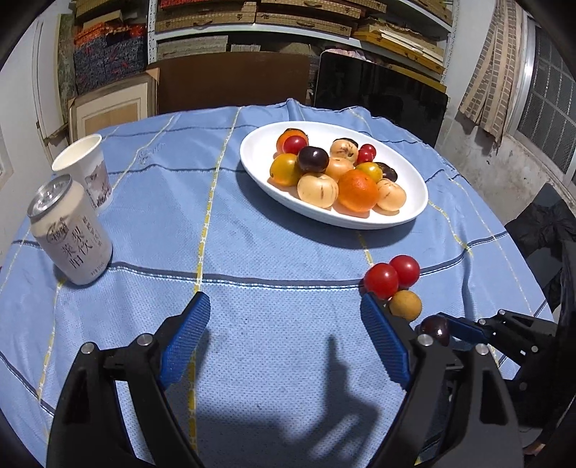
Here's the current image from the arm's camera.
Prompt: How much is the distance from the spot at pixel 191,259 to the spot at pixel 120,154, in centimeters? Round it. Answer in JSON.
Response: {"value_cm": 29}

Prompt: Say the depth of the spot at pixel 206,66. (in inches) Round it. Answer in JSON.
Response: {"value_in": 33}

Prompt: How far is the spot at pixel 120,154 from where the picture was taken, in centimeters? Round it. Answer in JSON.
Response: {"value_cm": 30}

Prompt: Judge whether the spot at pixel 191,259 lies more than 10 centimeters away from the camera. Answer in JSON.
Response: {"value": true}

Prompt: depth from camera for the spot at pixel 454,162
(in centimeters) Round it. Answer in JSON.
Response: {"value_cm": 121}

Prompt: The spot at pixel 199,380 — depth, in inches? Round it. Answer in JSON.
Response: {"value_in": 5}

